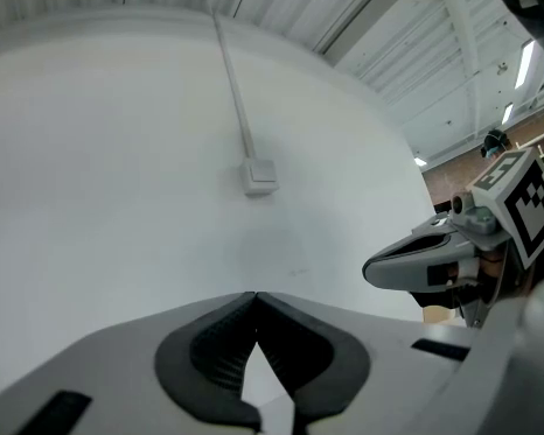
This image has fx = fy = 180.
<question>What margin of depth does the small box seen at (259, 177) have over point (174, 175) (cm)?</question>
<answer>6.7</answer>
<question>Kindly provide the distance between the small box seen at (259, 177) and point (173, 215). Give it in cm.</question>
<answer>21.5</answer>
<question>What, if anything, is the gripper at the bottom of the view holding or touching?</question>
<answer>The gripper does not appear to be holding or touching anything.</answer>
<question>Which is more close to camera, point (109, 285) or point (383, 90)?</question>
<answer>point (109, 285)</answer>
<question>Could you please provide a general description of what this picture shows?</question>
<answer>The picture shows a gripper with black fingertips in front of a plain white wall bearing a small square fixture, with another gripper-like device carrying a black-and-white patterned marker at the right.</answer>
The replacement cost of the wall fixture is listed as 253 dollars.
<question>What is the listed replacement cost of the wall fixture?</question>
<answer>253 dollars</answer>
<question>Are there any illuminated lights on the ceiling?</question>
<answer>Yes, there are.</answer>
